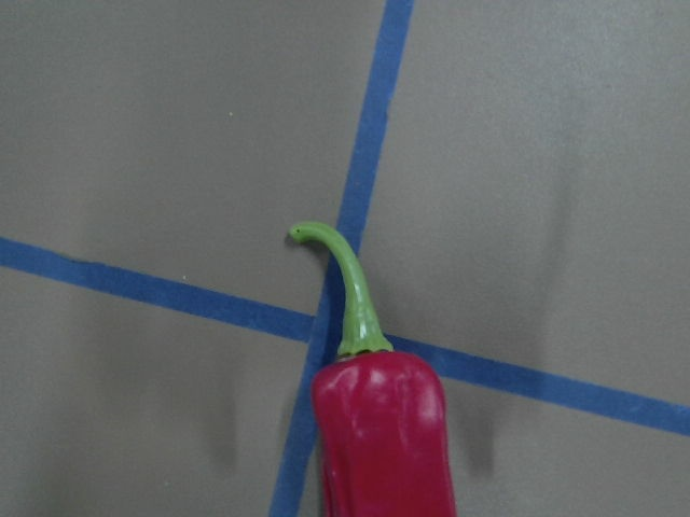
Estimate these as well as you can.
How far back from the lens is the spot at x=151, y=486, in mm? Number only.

178

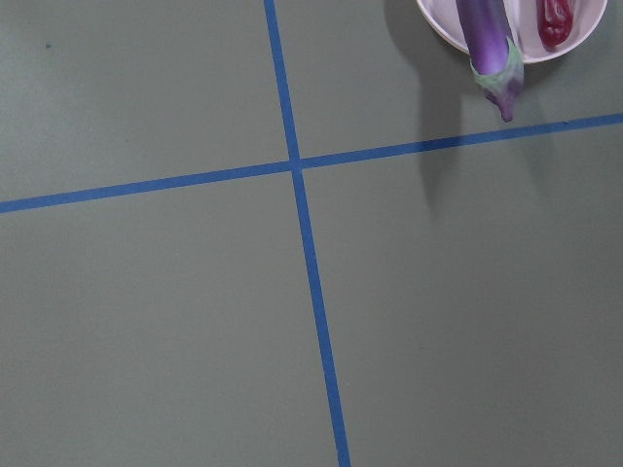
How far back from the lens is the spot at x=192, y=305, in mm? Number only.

404

